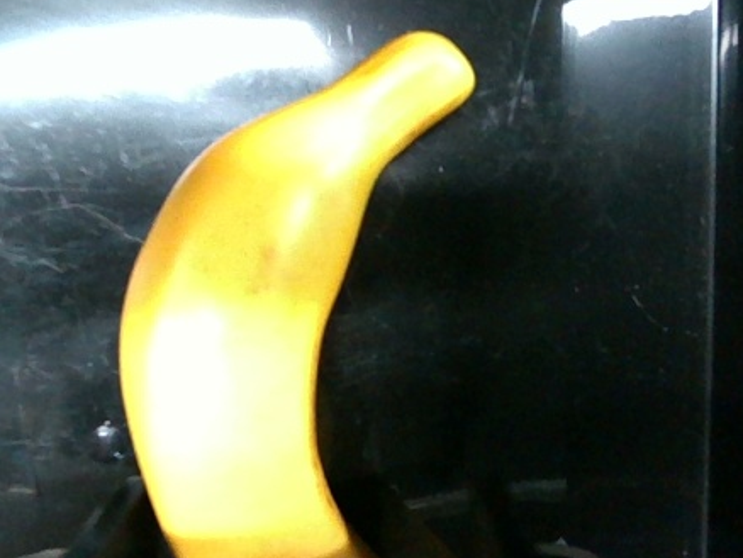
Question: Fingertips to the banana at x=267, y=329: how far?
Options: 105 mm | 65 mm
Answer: 65 mm

